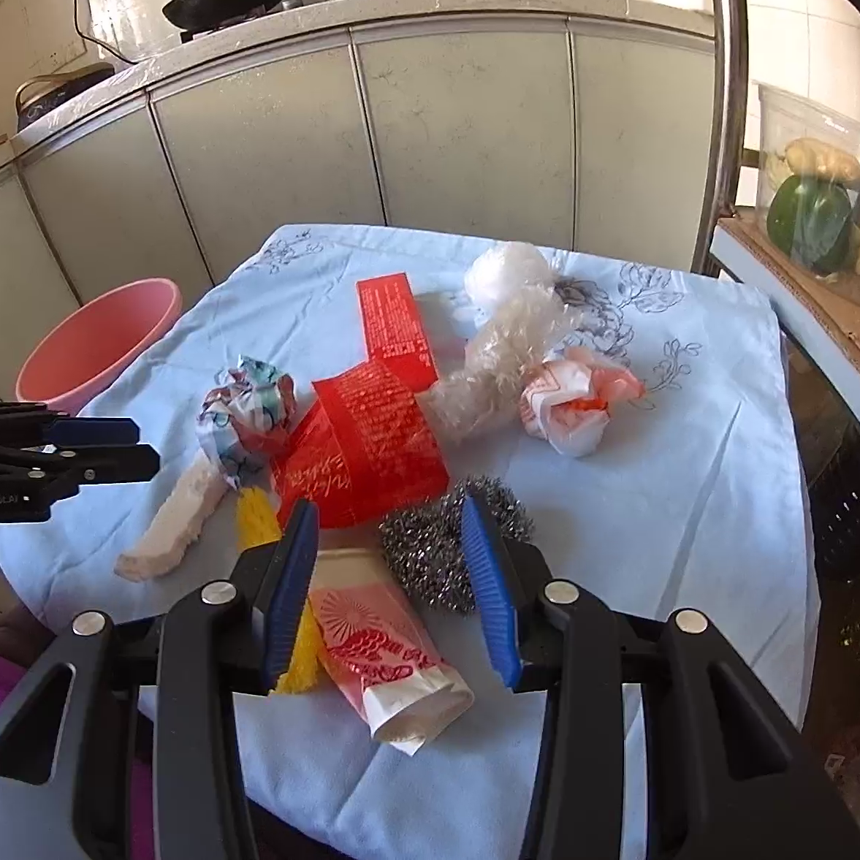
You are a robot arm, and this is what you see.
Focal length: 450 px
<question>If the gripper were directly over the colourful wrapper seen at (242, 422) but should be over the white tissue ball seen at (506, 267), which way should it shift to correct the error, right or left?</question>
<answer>right</answer>
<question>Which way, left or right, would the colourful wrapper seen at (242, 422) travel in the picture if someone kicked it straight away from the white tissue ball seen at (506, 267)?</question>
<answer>left</answer>
